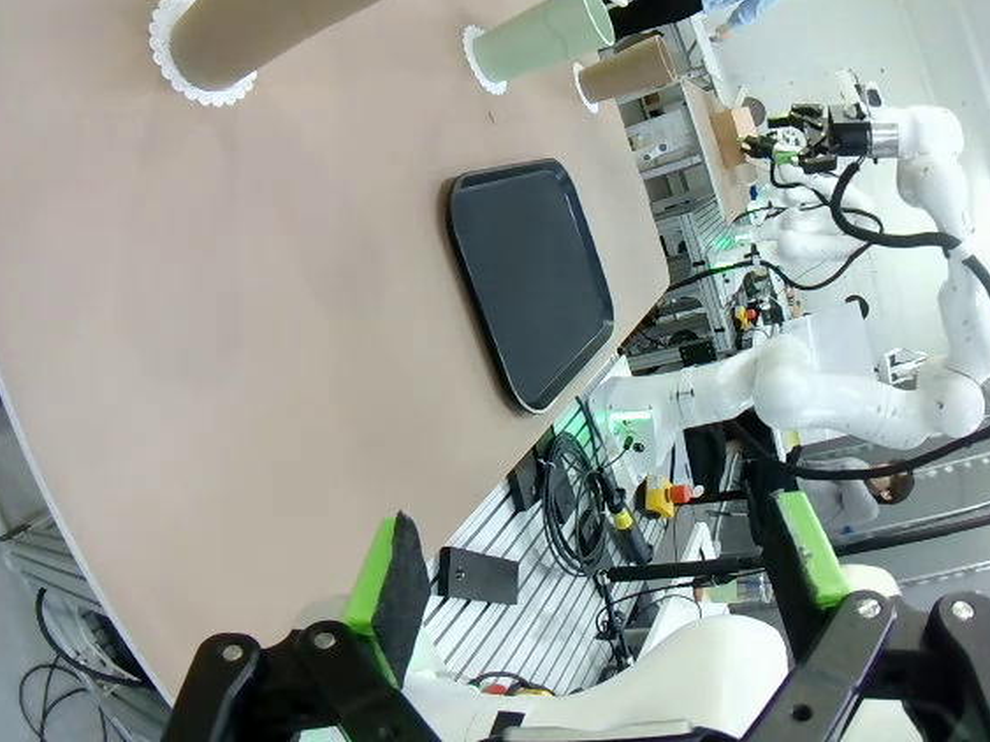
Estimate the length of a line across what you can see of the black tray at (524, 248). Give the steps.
Real span ≈ 26.4 cm
Edges: (498, 169), (569, 383)
Span in the image = √((569 − 498)² + (383 − 169)²) = 225 px
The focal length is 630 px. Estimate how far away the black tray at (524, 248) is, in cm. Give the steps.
Distance from the camera = focal length × real span / span in the image = 630 × 26.4 / 225 = 73.9 cm
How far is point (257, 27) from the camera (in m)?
0.317
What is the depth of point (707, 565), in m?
0.828
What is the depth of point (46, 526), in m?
0.675
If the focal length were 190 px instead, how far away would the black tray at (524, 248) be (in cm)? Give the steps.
Distance from the camera = focal length × real span / span in the image = 190 × 26.4 / 225 = 22.3 cm
